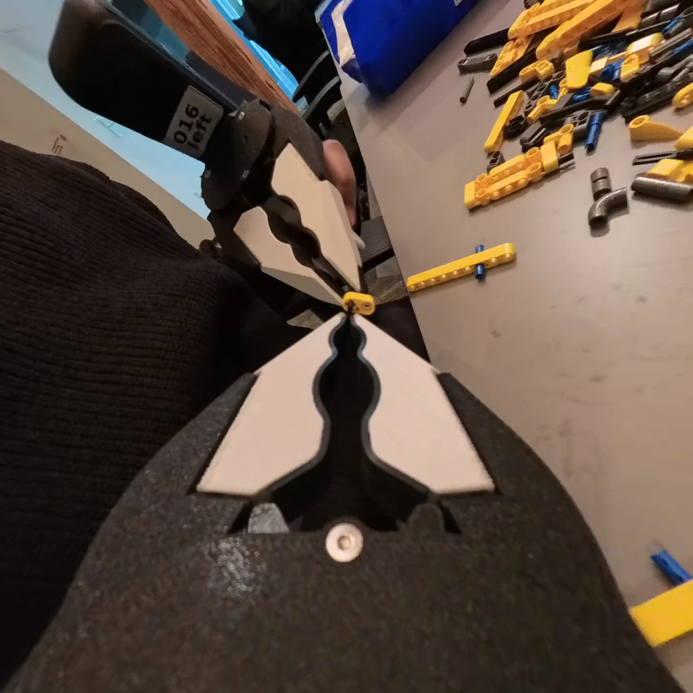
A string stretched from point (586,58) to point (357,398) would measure 27.6 cm.
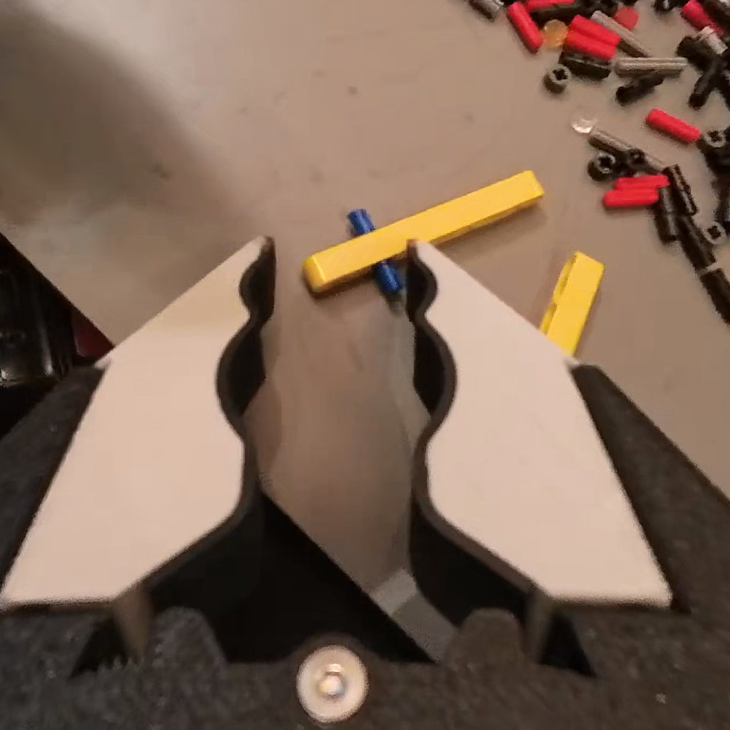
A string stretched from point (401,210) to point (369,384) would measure 5.0 cm.
